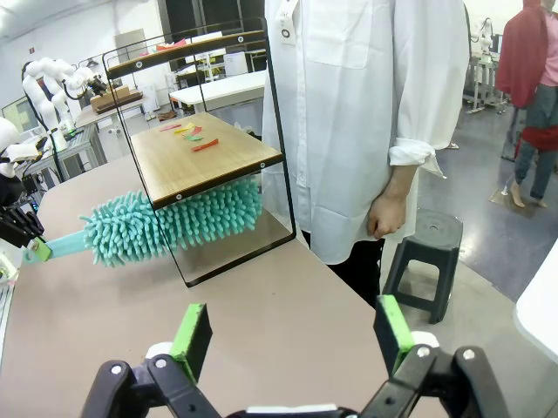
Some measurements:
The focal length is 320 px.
the surface at (25, 119) camera depth	2336 mm
the surface at (480, 144) z distance from camera	2595 mm
3D dist the surface at (35, 314) to the surface at (104, 193)	456 mm
the surface at (67, 208) distance from the surface at (185, 18)	6153 mm
estimated 3D distance, the surface at (480, 144) to the surface at (315, 372)	3110 mm
the surface at (315, 372) depth	338 mm
larger camera distance the surface at (67, 208) or the surface at (35, 314)	The surface at (67, 208)
